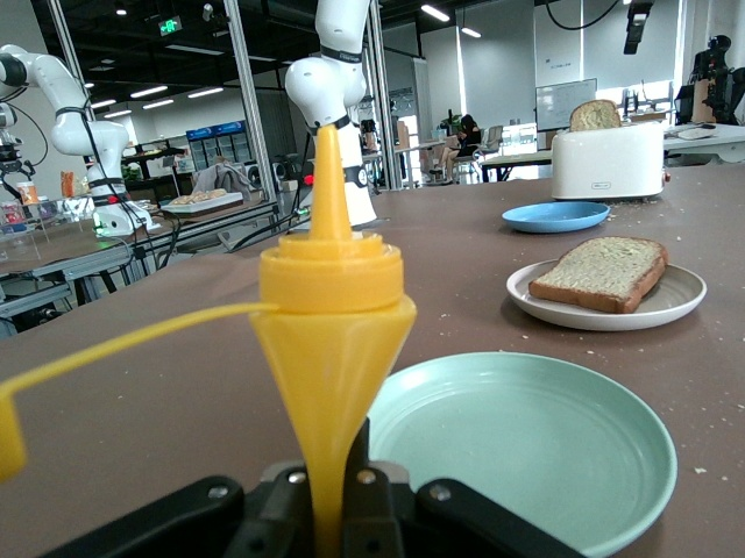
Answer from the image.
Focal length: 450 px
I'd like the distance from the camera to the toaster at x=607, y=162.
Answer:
0.976 m
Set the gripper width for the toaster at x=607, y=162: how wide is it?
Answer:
0.148 m
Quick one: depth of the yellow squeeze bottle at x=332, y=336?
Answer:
0.107 m
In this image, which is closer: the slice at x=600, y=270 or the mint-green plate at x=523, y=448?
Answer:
the mint-green plate
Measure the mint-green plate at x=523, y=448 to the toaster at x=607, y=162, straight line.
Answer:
0.877 m
